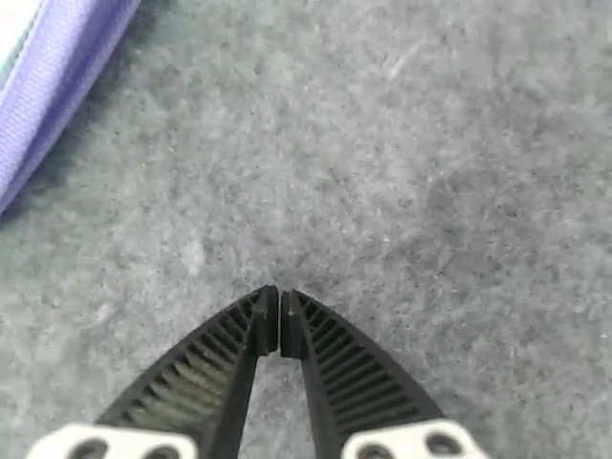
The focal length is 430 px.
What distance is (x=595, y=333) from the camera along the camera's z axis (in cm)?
13.6

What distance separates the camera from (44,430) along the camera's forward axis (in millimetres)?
122

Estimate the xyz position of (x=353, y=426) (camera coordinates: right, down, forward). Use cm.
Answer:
(0.7, 3.6, 8.0)

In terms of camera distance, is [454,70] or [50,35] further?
[454,70]

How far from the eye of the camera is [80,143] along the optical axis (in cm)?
12.9

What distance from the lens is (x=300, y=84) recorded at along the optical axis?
0.443ft

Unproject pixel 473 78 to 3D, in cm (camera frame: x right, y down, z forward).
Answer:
(5.1, -4.9, 14.0)

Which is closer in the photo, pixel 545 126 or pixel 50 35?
pixel 50 35

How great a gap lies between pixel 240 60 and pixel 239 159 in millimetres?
31

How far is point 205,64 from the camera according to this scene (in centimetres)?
13.3

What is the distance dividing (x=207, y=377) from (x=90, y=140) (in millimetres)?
82

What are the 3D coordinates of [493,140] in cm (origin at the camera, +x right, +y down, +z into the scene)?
(5.7, -2.9, 13.9)

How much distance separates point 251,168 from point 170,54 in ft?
0.141

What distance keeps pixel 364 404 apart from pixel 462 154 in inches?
3.42

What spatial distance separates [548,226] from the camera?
0.452 ft

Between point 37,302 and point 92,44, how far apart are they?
7.5 cm

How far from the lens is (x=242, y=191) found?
131 millimetres

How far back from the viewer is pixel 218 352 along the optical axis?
0.101 metres

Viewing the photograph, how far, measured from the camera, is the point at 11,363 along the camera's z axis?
0.402ft

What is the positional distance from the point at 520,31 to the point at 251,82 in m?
0.090
